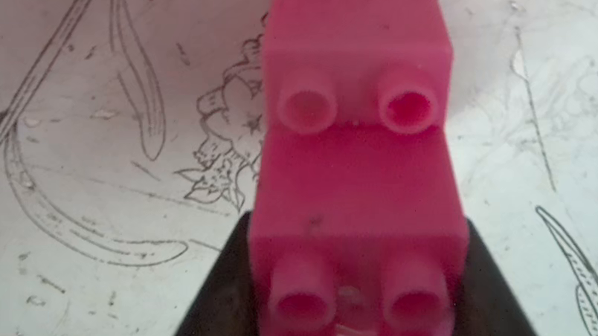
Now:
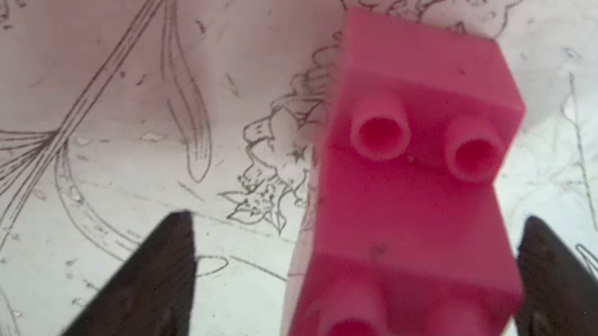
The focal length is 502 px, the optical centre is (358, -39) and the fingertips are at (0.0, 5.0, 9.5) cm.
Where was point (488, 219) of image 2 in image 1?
[437, 171]
